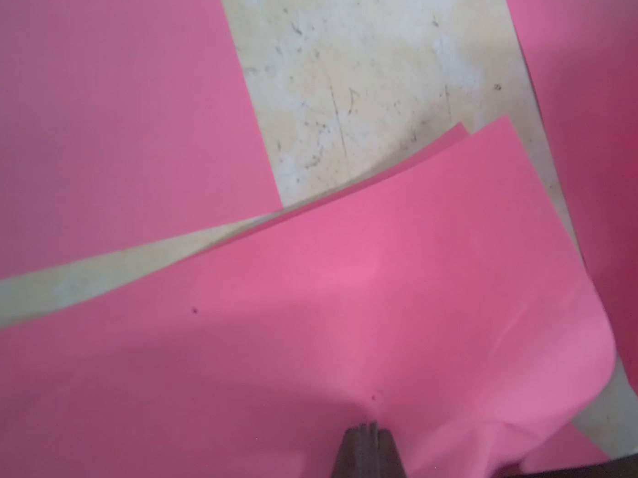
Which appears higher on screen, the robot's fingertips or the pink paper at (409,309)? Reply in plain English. The pink paper at (409,309) is higher in the picture.
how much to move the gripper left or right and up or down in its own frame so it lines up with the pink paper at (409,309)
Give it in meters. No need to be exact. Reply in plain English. To line the gripper up with the pink paper at (409,309) in its own frame, it should move 0.02m right and 0.03m up.
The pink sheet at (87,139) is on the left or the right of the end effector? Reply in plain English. Horizontally, the pink sheet at (87,139) is offset from the gripper to the left.
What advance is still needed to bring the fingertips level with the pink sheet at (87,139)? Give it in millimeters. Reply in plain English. In the gripper's forward direction, the gap from the tips to the pink sheet at (87,139) measures 14mm.
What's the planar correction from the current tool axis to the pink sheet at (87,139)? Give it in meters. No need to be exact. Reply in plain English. To line the gripper up with the pink sheet at (87,139) in its own frame, it should move 0.06m left and 0.08m up.
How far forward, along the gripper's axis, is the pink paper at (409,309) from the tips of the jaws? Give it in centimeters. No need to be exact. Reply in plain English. Moving straight along its axis, the tool tip reaches the level of the pink paper at (409,309) after 2cm.
